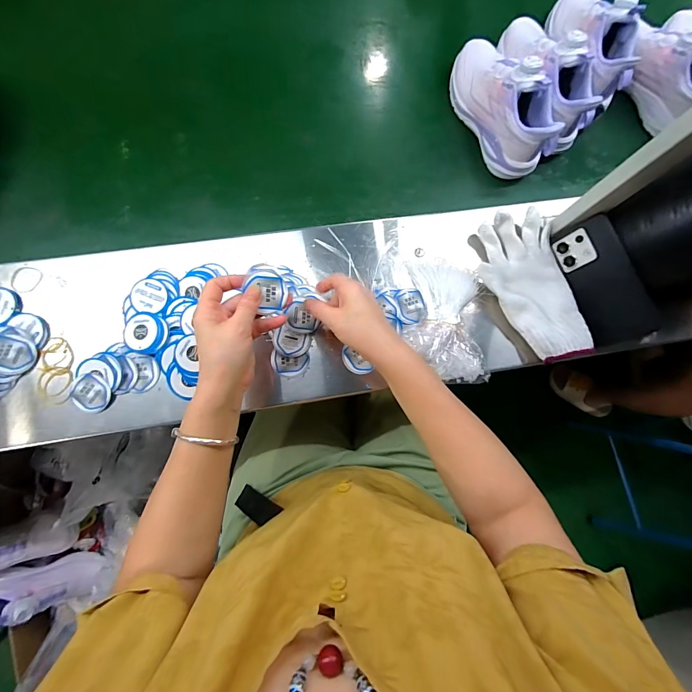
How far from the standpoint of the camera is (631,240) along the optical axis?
43.8 centimetres

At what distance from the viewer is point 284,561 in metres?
0.288

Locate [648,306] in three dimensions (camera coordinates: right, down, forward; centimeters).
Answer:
(37.3, -4.9, 43.5)

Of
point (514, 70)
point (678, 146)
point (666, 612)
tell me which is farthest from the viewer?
point (666, 612)

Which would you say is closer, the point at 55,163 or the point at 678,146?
the point at 678,146

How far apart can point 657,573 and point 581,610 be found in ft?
4.496

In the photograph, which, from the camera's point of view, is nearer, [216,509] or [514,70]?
[216,509]

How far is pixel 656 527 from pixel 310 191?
1.633 m

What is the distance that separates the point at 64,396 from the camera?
422 mm

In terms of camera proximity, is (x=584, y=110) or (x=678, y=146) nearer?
(x=678, y=146)

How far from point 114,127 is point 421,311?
51.5 centimetres

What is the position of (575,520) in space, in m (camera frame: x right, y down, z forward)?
(0.761, 0.580, 1.170)

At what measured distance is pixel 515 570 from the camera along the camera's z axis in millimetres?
266

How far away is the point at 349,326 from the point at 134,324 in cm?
27.5

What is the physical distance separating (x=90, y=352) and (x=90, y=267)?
4.52 inches

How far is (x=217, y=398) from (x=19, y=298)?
323mm

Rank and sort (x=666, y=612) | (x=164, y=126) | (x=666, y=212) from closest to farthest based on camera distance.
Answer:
1. (x=666, y=212)
2. (x=164, y=126)
3. (x=666, y=612)

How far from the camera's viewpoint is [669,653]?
112.7 cm

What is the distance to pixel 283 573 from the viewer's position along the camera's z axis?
11.06 inches

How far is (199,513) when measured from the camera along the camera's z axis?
13.95 inches

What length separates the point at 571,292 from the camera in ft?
1.571

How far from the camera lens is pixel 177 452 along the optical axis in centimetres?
34.1

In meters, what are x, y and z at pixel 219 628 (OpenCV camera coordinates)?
(-0.087, 0.194, 0.242)
